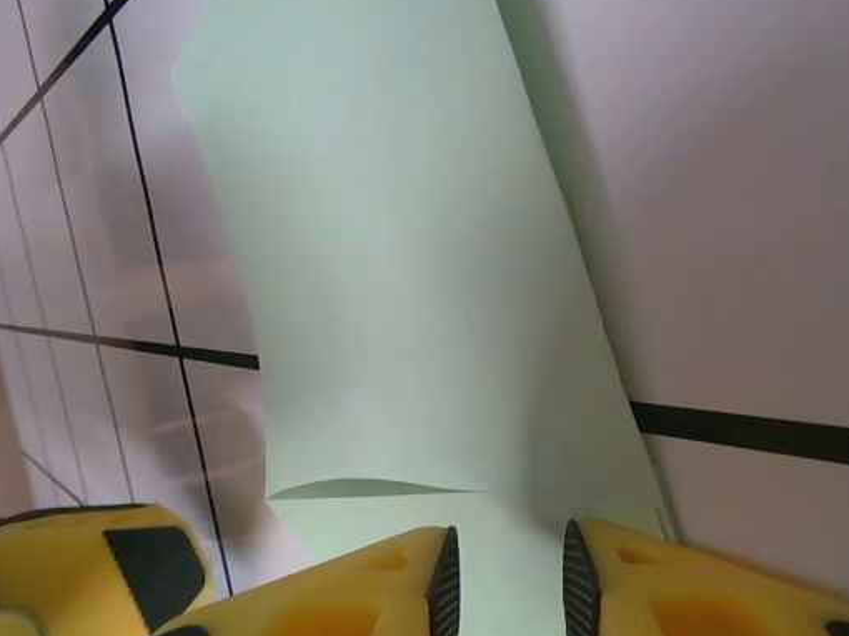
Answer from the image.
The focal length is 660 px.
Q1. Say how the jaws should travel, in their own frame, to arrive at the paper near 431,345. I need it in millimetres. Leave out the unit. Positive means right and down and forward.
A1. (-14, -18, +29)

